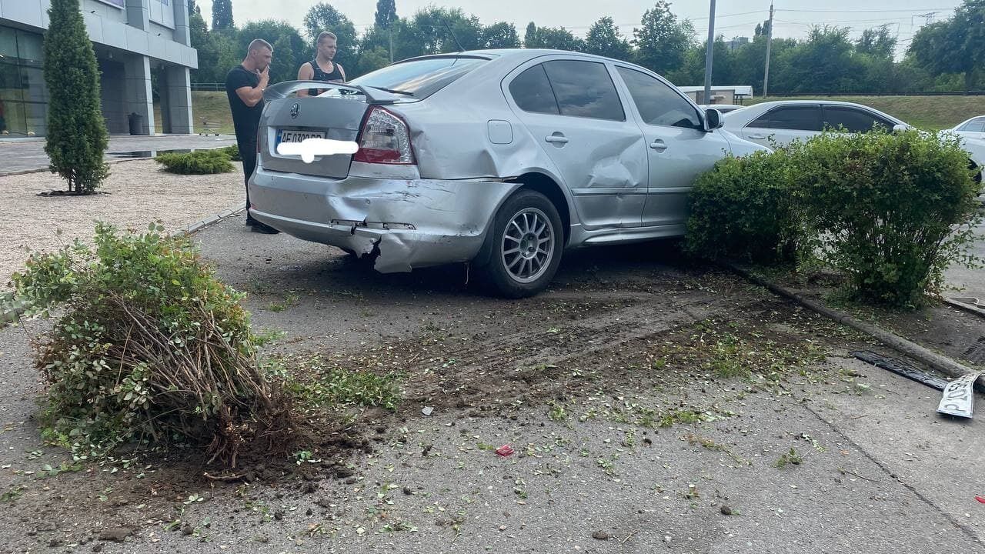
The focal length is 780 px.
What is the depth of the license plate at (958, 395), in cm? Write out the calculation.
Endpoints: (973, 372), (964, 418)
Real span ≈ 24.3 cm
Span in the image = √((973 - 964)² + (418 - 372)²) = 47 px
Depth = focal length × real span / span in the image = 780 × 24.3 / 47 = 403.3 cm
